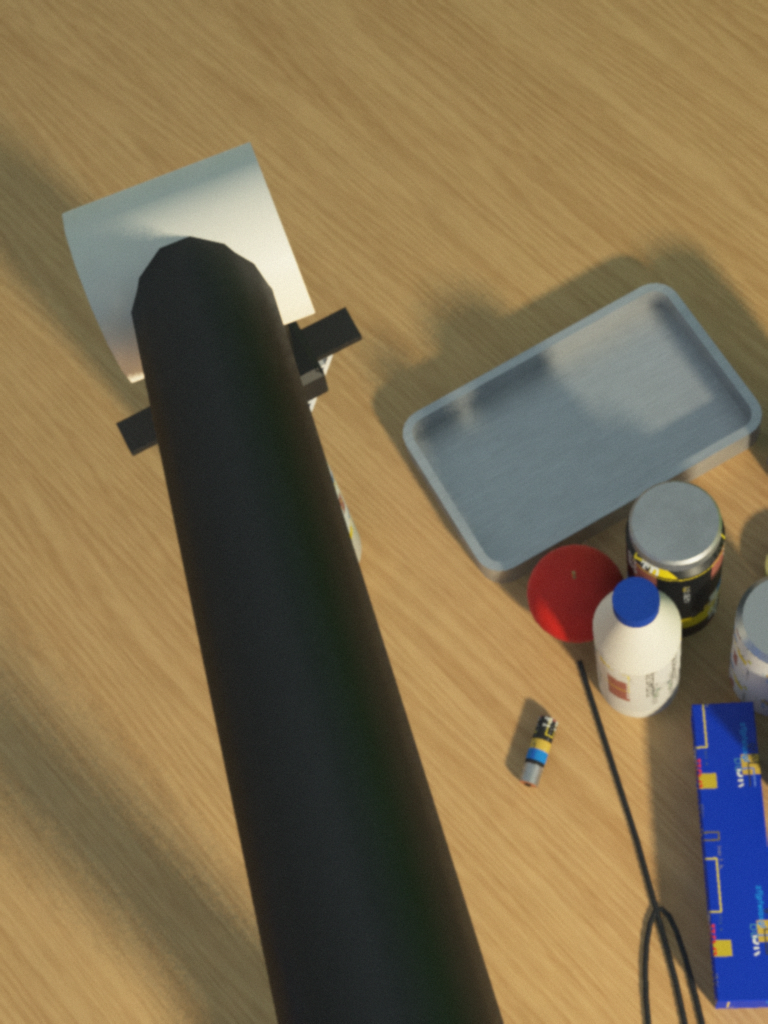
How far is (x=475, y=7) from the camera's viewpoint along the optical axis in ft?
4.776

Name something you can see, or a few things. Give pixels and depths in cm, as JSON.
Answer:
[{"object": "box", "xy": [733, 851], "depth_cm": 109.5}, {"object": "tray", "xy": [580, 430], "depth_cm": 127.3}]

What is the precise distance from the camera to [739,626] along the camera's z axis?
107.2 centimetres

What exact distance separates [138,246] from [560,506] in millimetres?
643

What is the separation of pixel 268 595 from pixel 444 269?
2.850ft

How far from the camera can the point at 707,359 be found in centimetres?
127.2

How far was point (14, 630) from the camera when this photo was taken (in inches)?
50.52

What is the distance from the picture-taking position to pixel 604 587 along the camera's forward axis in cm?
115.9

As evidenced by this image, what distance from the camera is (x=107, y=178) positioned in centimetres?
144.3

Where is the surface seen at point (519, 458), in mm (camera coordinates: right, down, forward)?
(105, -42, 1272)

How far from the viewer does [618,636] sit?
1061 millimetres

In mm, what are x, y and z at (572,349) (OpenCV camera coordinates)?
(150, -129, 1302)

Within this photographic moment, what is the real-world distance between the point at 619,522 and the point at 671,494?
15.8cm

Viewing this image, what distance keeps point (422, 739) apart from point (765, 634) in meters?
0.272

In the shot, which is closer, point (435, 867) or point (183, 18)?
point (435, 867)

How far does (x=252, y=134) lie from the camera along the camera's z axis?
1.438 meters

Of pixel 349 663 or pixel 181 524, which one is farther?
pixel 181 524
